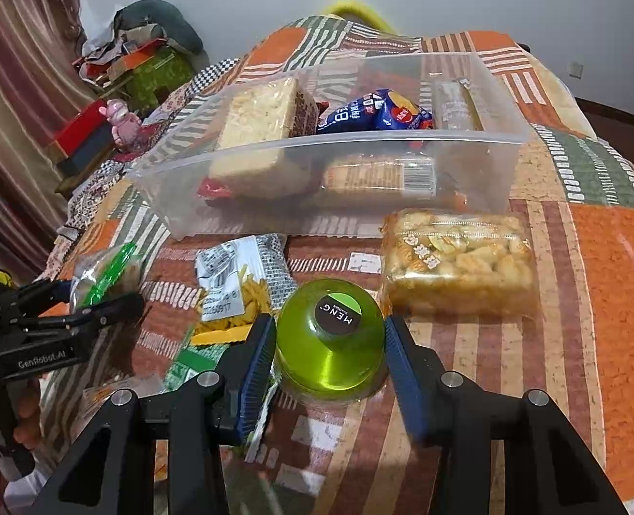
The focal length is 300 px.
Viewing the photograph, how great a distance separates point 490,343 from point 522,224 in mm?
60

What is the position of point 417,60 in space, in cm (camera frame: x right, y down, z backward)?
(8.3, -16.6, -20.2)

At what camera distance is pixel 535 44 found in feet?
2.980

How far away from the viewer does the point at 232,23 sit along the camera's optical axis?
1.224 metres

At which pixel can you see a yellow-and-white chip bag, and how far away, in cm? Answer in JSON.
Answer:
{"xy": [239, 288], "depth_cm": 14.6}

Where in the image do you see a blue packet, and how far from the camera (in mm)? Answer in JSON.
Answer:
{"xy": [375, 111], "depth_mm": 194}

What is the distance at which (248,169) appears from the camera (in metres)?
0.157

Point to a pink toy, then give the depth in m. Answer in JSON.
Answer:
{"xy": [121, 124], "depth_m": 0.848}

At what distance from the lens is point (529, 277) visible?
0.106m

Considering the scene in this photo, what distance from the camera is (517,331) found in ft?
0.388

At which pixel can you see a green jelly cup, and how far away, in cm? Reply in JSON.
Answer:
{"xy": [331, 341], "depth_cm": 10.3}

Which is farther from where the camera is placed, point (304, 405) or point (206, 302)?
point (206, 302)

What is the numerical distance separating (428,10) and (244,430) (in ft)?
5.313

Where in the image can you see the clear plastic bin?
(336, 177)

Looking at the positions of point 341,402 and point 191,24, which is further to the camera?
point 191,24

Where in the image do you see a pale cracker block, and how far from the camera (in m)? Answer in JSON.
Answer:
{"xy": [258, 124], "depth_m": 0.175}

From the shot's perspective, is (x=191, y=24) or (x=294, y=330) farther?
(x=191, y=24)

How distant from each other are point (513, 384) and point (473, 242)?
0.069m

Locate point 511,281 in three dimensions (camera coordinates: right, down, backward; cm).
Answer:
(8.3, 1.1, -10.8)

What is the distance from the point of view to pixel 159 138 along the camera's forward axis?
0.805 metres

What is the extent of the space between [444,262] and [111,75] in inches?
70.14

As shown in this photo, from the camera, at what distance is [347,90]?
0.240 m

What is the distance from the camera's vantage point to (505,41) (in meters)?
0.407
